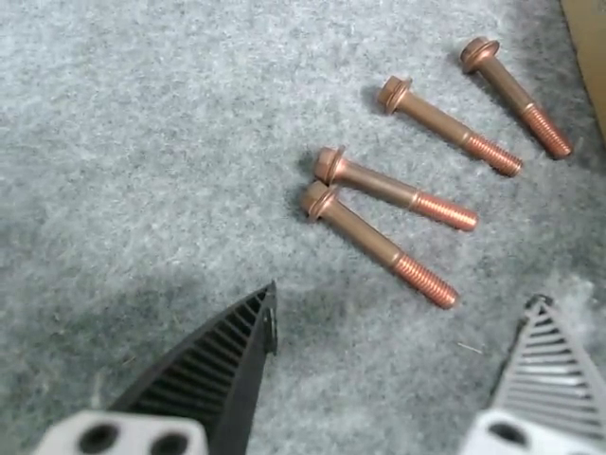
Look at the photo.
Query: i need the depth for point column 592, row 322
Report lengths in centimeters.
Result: 17.5 centimeters
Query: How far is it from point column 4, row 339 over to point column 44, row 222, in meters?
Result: 0.052 meters
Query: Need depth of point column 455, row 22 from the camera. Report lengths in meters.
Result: 0.260 meters
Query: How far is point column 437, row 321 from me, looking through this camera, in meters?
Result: 0.174 meters
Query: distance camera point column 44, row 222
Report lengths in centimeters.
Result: 19.0 centimeters
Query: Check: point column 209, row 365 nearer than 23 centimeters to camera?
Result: yep
